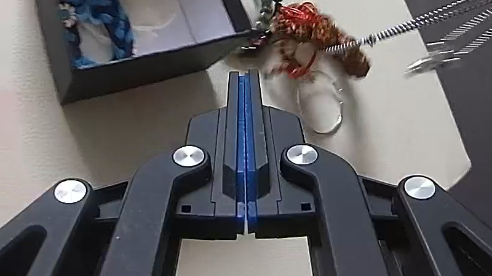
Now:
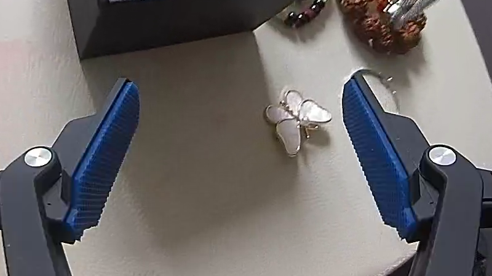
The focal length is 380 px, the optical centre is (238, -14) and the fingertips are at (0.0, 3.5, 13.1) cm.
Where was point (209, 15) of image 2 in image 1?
[163, 66]
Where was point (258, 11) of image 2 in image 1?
[207, 58]
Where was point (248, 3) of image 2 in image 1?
[197, 55]
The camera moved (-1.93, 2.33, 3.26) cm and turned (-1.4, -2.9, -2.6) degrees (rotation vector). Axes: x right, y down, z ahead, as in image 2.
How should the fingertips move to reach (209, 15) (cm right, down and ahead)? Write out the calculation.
Same point in image 1: (163, 66)
Lens distortion: small
With the camera's turn undone = (163, 66) rotated by (1.4, 2.9, 2.6) degrees = (180, 53)
Parallax in y = 53 - 15 = 38 px
Pixels from centre = 53 - (-14) = 67 px
Depth = (focal length × move down - pixels from centre × move ahead) / parallax = (380 × 2.33 - 67 × 3.26) / 38 = (885.4 - 218.42) / 38 = 666.98 / 38 = 17.6 cm
Right of the camera = (x - centre x) × depth / focal length = (209 - 238) × 17.6 / 380 = -1.3 cm
Down from the camera = (y - centre y) × depth / focal length = (15 - (-14)) × 17.6 / 380 = 1.3 cm
Offset = (right, down, depth) - fingertips = (-1.3, 1.3, 17.6) - (0.0, 3.5, 13.1) = (-1.3, -2.2, 4.5) cm
Between the fingers? no
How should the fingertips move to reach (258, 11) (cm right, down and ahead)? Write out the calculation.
Same point in image 1: (207, 58)
Lens distortion: small
With the camera's turn undone = (207, 58) rotated by (1.4, 2.9, 2.6) degrees = (223, 47)
Parallax in y = 47 - 11 = 36 px
Pixels from centre = 47 - (-14) = 61 px
Depth = (focal length × move down - pixels from centre × move ahead) / parallax = (380 × 2.33 - 61 × 3.26) / 36 = (885.4 - 198.86) / 36 = 686.54 / 36 = 19.1 cm
Right of the camera = (x - centre x) × depth / focal length = (258 - 238) × 19.1 / 380 = 1.0 cm
Down from the camera = (y - centre y) × depth / focal length = (11 - (-14)) × 19.1 / 380 = 1.3 cm
Offset = (right, down, depth) - fingertips = (1.0, 1.3, 19.1) - (0.0, 3.5, 13.1) = (1.0, -2.2, 6.0) cm
Between the fingers? no
